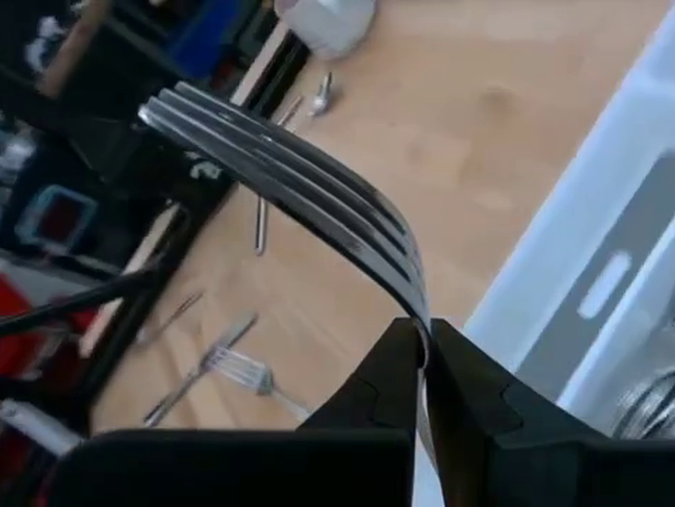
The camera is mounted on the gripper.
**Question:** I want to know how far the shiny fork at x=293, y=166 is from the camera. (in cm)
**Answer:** 9.4

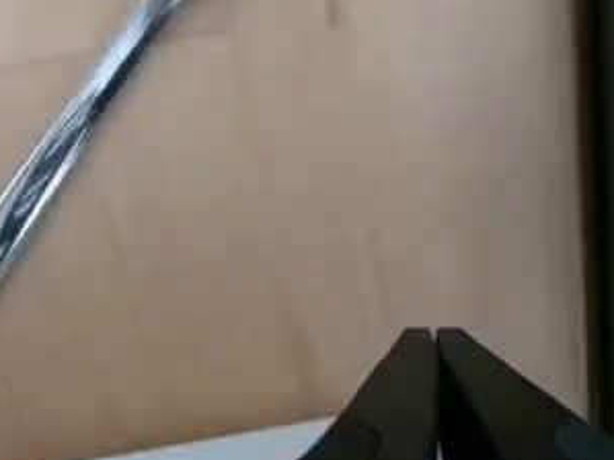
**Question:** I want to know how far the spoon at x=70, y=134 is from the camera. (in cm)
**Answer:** 11.8

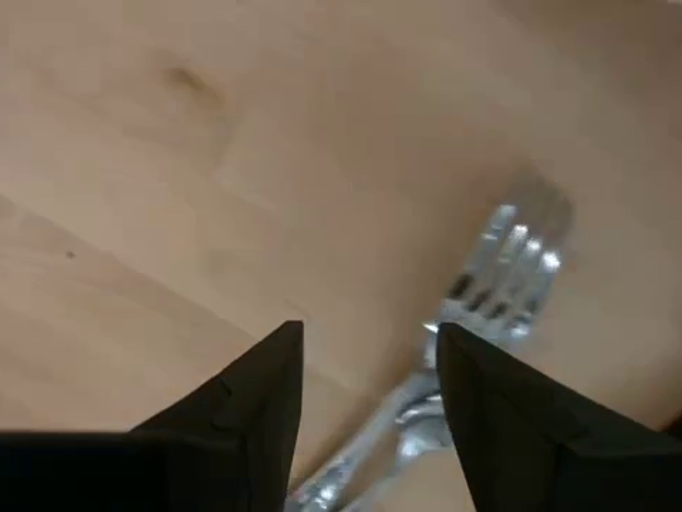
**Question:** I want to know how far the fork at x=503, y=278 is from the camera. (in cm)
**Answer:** 16.3

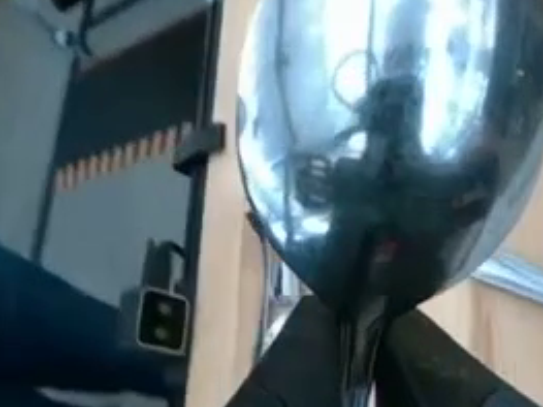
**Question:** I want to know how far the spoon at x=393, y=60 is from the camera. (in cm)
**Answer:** 7.4

